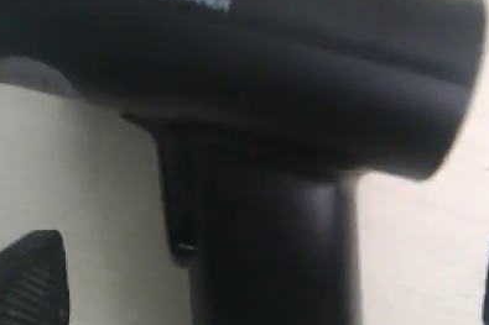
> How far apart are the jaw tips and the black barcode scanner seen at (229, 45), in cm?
4.8
